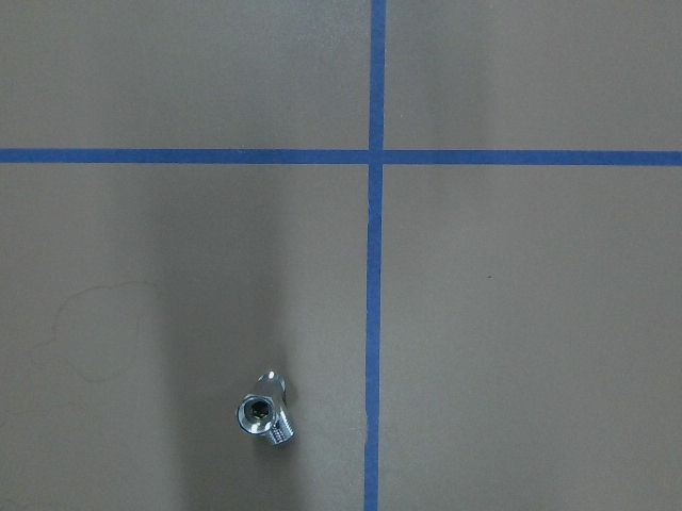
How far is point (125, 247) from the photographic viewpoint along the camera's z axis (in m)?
0.349

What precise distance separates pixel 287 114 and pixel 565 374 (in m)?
0.269

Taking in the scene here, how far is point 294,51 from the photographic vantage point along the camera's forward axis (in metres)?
0.339

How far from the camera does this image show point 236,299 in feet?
1.150

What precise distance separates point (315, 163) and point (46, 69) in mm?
199

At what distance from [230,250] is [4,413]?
20.6cm

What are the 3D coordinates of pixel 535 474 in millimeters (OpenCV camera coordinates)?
(141, 160, 355)

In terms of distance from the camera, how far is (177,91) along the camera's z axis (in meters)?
0.342

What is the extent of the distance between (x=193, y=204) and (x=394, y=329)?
0.168 m

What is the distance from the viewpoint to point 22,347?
13.97 inches

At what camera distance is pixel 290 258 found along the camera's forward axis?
0.348 metres

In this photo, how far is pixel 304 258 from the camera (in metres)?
0.348

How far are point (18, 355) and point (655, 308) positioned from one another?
0.458 m

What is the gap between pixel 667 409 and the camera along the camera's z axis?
35.1 cm

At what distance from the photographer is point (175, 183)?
34.6cm

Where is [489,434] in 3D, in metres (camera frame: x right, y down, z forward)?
(0.107, 0.131, 0.354)

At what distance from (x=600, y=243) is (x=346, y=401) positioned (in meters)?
0.211

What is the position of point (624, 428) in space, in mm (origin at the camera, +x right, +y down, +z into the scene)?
(204, 126, 353)
